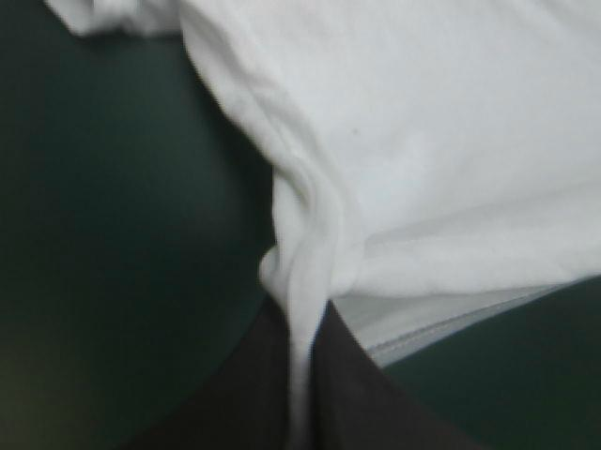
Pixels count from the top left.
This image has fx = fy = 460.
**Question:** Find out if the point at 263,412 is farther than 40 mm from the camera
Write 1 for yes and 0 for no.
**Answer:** 1

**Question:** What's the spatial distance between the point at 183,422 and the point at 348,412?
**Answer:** About 23 mm.

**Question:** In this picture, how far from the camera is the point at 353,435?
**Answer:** About 61 mm.

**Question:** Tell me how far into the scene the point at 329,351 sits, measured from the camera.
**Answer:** About 86 mm.

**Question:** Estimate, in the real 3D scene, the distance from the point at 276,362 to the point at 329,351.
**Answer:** About 10 mm.

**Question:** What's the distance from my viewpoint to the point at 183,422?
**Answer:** About 65 mm.

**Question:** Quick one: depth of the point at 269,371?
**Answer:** About 80 mm.

